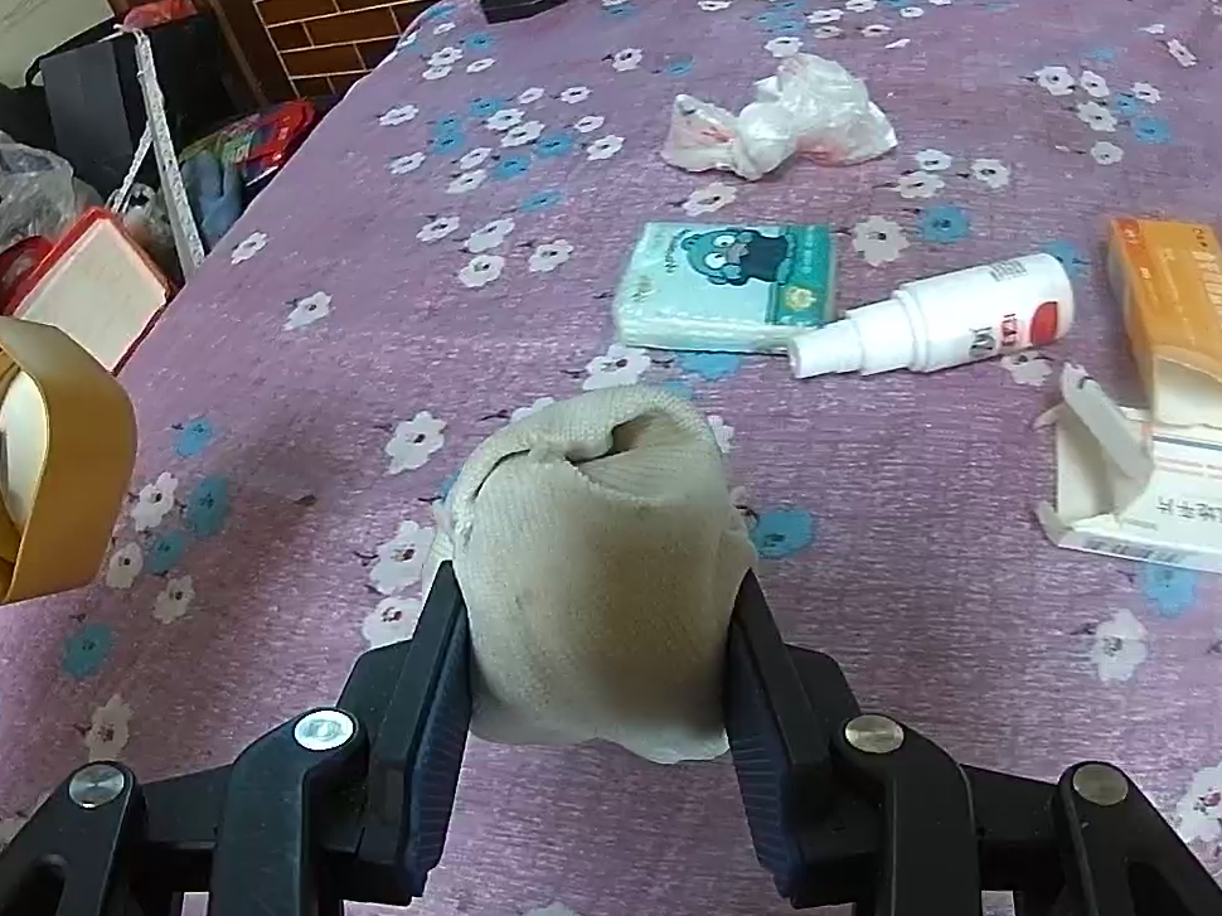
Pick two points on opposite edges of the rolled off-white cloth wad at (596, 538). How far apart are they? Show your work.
Physical span ≈ 5.2 cm
Edge pixels: (568, 745), (617, 387)
Apparent span = √((617 - 568)² + (745 - 387)²) = 361 px
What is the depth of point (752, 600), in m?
0.104
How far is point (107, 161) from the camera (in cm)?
101.6
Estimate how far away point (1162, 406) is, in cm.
18.1
